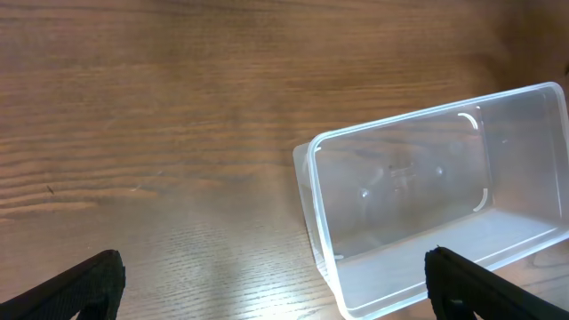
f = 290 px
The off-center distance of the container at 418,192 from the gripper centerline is 183mm to the right.
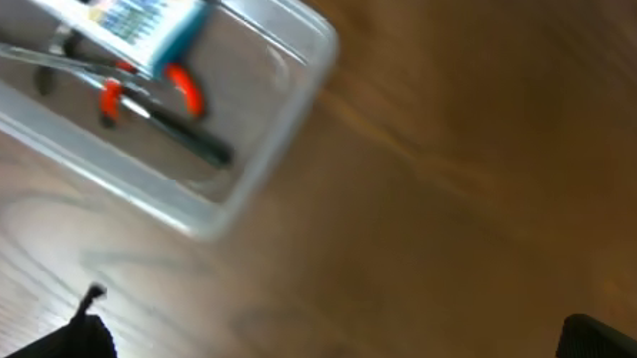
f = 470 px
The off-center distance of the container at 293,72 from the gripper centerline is 38mm to the left.
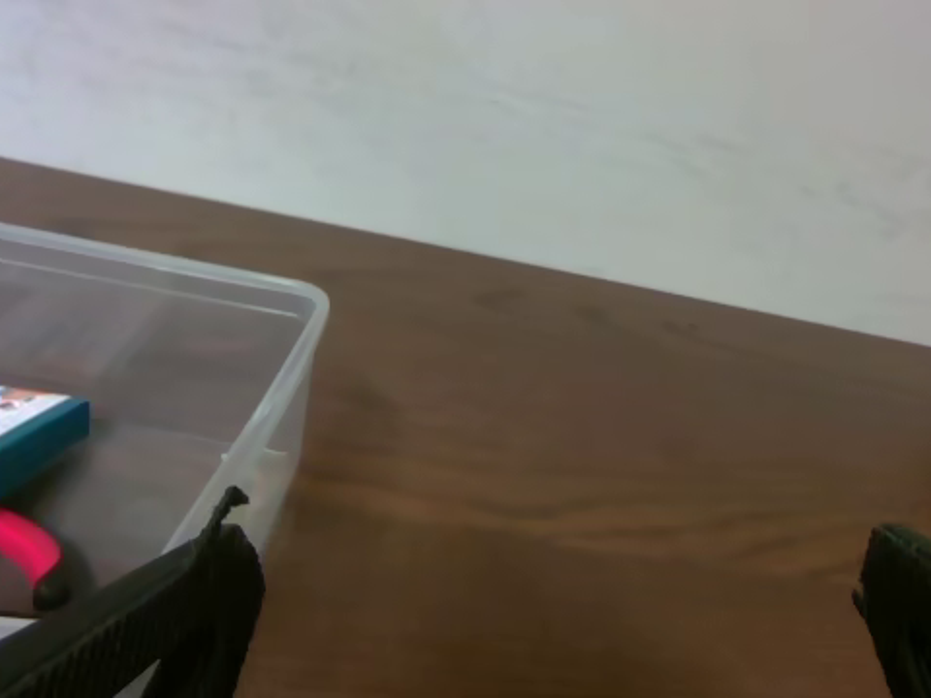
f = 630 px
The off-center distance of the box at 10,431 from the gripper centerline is 229mm to the left.
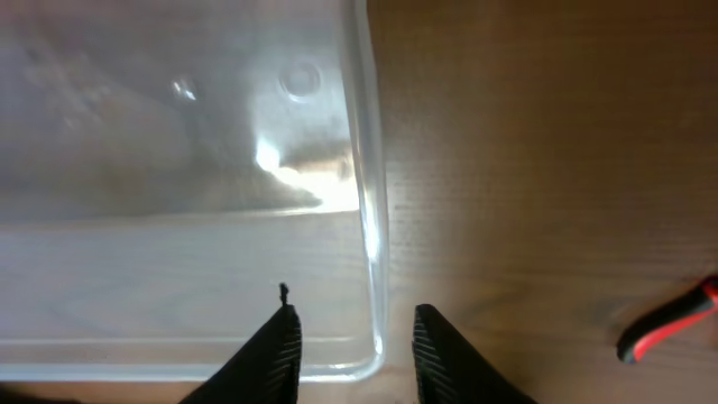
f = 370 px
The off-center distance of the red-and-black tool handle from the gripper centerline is 211mm to the right.
